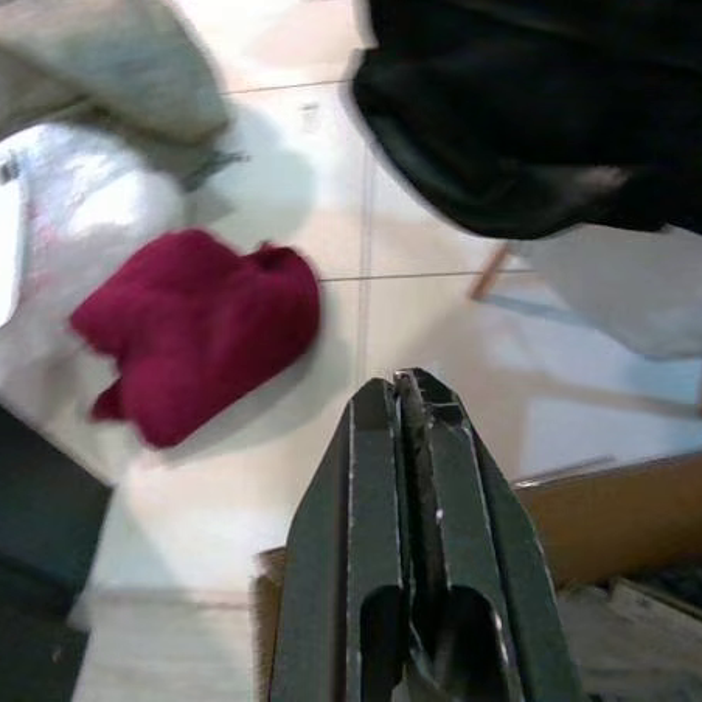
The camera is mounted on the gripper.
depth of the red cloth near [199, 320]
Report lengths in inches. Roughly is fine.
About 34 in from the camera.
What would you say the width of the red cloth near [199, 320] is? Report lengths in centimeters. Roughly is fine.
That'd be about 34 cm.
